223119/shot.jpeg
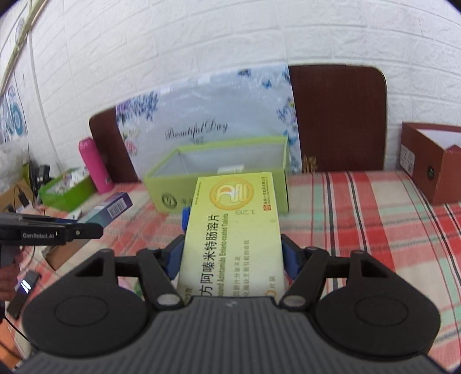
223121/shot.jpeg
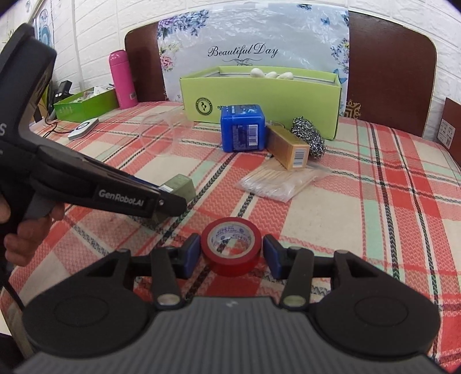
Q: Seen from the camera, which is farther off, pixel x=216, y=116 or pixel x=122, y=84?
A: pixel x=122, y=84
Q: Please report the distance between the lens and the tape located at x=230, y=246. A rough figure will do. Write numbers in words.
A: sixteen centimetres
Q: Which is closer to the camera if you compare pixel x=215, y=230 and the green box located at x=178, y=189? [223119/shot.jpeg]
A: pixel x=215, y=230
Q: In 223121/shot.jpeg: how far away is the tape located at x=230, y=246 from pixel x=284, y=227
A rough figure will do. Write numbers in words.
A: six centimetres
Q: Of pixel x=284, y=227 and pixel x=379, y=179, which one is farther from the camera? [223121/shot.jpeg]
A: pixel x=379, y=179
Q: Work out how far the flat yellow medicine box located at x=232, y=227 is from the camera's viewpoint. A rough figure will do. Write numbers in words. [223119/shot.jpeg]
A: thirteen centimetres
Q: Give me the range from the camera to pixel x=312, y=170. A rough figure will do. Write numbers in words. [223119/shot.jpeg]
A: forty-eight centimetres
